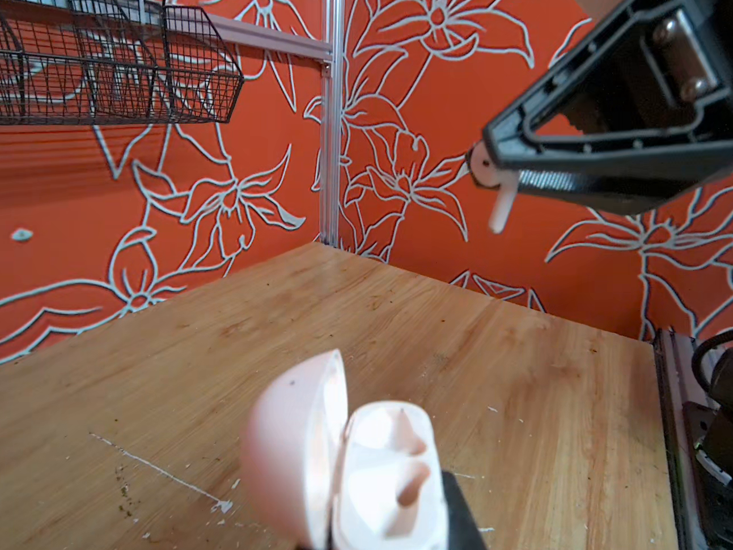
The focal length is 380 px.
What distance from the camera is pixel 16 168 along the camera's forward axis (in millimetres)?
464

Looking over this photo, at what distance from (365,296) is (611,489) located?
44.2 cm

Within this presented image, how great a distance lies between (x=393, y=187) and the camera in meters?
0.879

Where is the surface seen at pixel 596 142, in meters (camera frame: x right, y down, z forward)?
(0.087, -0.047, 0.140)

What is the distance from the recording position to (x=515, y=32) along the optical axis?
2.147 feet

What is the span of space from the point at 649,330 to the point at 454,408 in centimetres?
46.5

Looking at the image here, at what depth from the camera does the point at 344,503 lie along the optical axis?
2.70 inches

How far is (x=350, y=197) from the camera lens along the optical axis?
37.50 inches

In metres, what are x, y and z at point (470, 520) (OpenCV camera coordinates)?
(0.021, 0.047, 0.076)

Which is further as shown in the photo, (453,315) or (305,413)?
(453,315)

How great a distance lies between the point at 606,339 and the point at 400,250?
0.465 metres

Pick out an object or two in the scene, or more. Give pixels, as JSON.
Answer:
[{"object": "pink case", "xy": [362, 479]}]

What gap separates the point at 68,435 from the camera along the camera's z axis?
1.278 feet

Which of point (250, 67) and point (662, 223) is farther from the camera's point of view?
point (250, 67)

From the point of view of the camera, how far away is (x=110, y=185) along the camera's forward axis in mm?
556

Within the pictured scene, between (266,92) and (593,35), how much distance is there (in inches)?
27.75

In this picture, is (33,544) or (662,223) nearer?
(33,544)

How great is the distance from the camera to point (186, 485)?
346 millimetres
